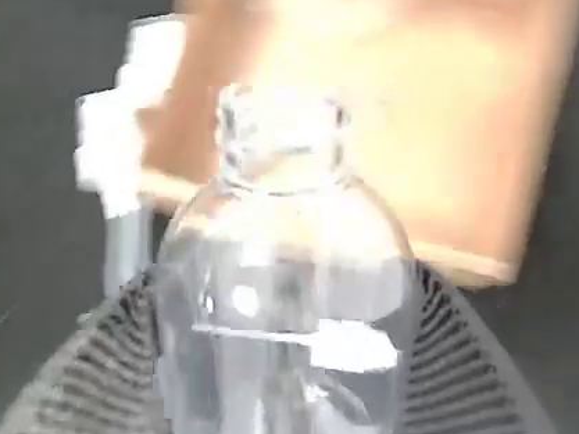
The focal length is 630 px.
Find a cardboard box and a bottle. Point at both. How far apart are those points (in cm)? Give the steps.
Cardboard box: at (432, 18), depth ≈ 30.9 cm
Bottle: at (286, 312), depth ≈ 9.9 cm
Offset across the image ≈ 11.5 cm
Depth offset = 30.9 - 9.9 = 21.0 cm
Distance = √(offset across the image² + depth offset²) = √(11.5² + 21.0²) = 23.9 cm
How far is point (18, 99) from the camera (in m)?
0.287
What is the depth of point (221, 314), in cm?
10.0
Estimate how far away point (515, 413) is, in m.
0.085
